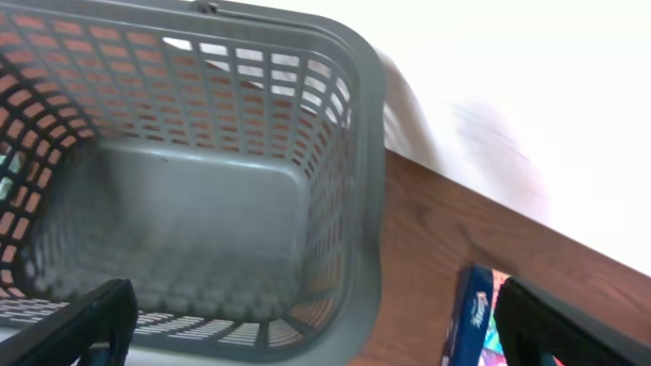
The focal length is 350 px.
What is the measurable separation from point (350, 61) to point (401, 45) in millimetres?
129

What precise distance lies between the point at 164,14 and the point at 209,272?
308 millimetres

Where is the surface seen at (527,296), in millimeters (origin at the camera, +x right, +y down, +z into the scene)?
(50, 28, 85)

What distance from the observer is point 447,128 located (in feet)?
1.628

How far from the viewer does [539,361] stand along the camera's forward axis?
0.272ft

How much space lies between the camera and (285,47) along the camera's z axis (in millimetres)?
338

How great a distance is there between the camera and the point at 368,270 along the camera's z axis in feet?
0.762

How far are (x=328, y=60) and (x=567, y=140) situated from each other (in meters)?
0.314

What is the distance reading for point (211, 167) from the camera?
20.13 inches

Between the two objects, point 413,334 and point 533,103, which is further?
point 413,334

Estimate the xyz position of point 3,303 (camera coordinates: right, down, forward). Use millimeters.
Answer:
(-309, 116, 322)

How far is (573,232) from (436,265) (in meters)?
0.236

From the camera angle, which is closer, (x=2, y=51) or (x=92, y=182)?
(x=2, y=51)

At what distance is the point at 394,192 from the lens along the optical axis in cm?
57.0

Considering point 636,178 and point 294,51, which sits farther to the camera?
point 636,178

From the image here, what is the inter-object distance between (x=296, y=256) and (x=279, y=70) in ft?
0.808

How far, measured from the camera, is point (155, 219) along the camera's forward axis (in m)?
0.471

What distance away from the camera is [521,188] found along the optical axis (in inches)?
20.95

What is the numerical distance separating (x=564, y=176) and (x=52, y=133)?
692mm

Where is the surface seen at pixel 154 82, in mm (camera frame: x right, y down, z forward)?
(-198, -117, 394)

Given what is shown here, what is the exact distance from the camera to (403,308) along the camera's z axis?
497 millimetres

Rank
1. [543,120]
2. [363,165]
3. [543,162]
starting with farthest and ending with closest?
[543,162]
[543,120]
[363,165]

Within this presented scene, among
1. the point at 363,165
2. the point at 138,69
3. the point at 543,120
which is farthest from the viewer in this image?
the point at 543,120
